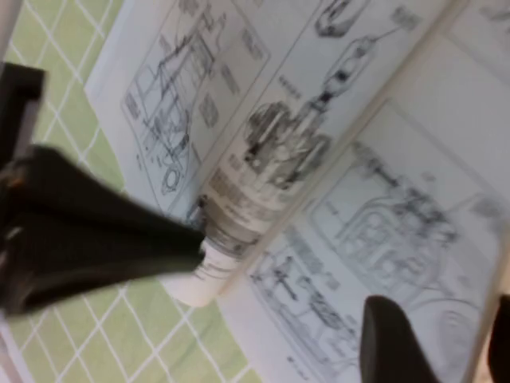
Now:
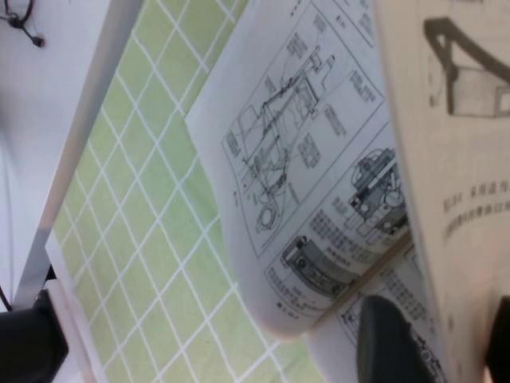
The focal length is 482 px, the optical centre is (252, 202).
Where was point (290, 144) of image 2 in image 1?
[190, 105]
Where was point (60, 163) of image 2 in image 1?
out of view
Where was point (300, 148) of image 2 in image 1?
[201, 109]
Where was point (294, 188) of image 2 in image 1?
[196, 148]
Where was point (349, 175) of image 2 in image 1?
[242, 132]
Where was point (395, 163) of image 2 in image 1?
[280, 117]
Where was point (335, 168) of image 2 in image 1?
[230, 126]
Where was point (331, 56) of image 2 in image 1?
[223, 14]
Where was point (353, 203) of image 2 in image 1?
[246, 159]
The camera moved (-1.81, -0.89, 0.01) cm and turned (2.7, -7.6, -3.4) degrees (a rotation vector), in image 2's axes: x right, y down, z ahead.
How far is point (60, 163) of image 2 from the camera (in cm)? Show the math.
Match in image 1: out of view, so can't triangulate
Estimated depth ≈ 54.2 cm
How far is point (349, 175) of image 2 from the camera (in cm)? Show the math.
Match in image 1: (242, 132)
Lens distortion: small
Corrected for the turn = (242, 132) rotated by (-2.7, 7.6, 3.4) degrees = (310, 156)
Disparity in x = 310 - 349 = -39 px
Pixels from centre = 310 - 252 = 58 px
Depth = (focal length · move right - pixels from centre · move ahead) / disparity = (482 · (-1.81) - 58 · 0.01) / (-39) = (-872.42 - 0.58) / (-39) = -873 / (-39) = 22.4 cm
